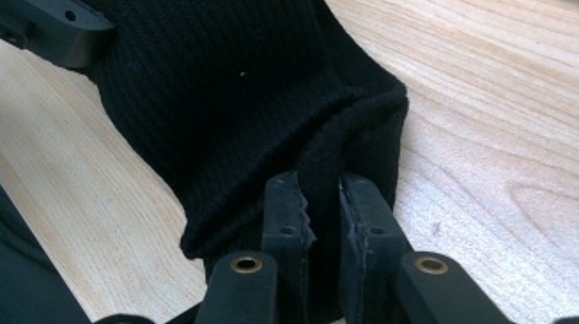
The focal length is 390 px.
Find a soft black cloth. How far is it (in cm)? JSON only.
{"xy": [247, 94], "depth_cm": 10.8}
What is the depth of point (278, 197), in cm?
8.1
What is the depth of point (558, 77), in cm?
12.9
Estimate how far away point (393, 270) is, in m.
0.07
